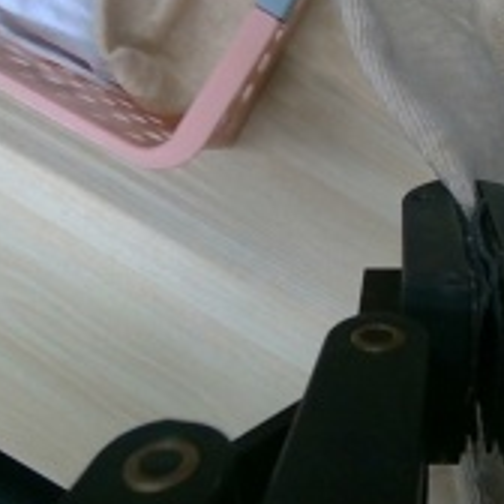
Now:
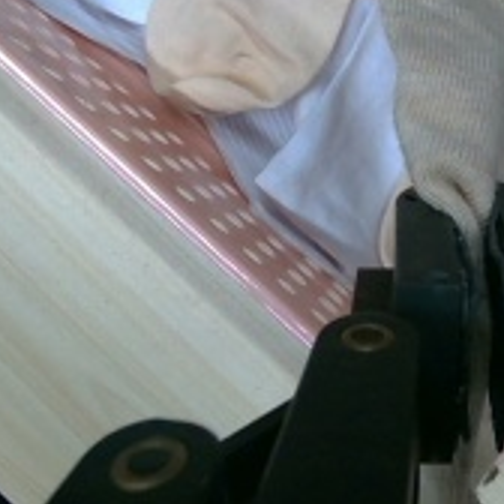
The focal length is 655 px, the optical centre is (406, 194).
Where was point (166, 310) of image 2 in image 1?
out of view
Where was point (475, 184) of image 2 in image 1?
moved
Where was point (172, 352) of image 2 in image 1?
out of view
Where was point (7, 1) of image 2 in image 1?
out of view
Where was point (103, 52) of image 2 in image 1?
out of view
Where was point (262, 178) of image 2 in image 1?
out of view
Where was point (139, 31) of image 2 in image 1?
out of view
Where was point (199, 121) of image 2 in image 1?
out of view
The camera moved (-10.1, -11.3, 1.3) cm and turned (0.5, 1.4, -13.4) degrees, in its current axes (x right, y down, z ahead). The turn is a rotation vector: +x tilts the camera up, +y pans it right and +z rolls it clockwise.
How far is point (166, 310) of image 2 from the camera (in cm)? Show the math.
Match in image 1: out of view, so can't triangulate
Depth ≈ 28.6 cm
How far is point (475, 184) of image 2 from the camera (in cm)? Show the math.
Match in image 1: it moved, so can't triangulate
Depth ≈ 9.9 cm
